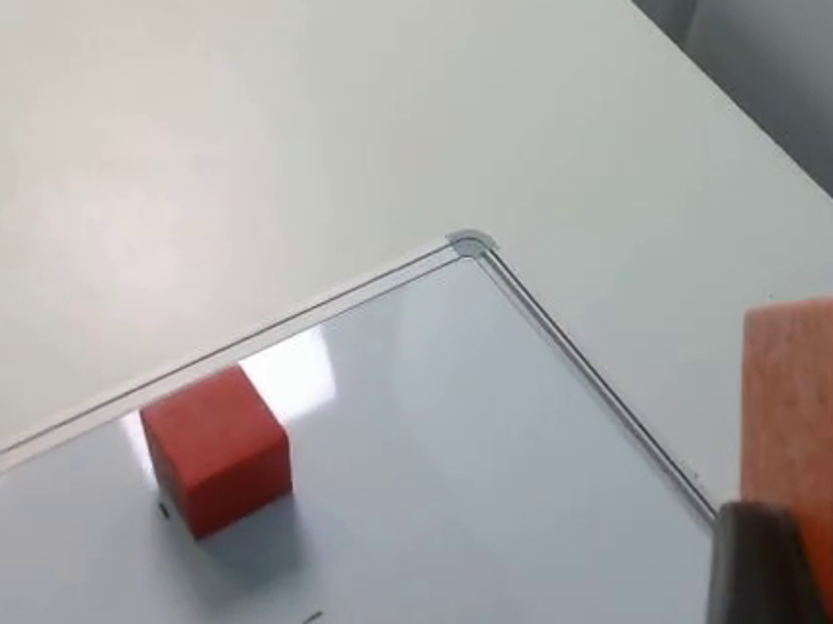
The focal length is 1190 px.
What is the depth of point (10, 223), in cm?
66.6
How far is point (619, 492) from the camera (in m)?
0.623
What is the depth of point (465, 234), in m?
0.715
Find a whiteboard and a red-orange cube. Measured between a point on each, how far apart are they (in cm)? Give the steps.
Whiteboard: pixel (482, 541), depth ≈ 59.2 cm
Red-orange cube: pixel (219, 447), depth ≈ 54.2 cm
Offset across the image ≈ 12.7 cm
Depth offset = 59.2 − 54.2 = 5.0 cm
Total distance = √(offset across the image² + depth offset²) = √(12.7² + 5.0²) = 13.6 cm
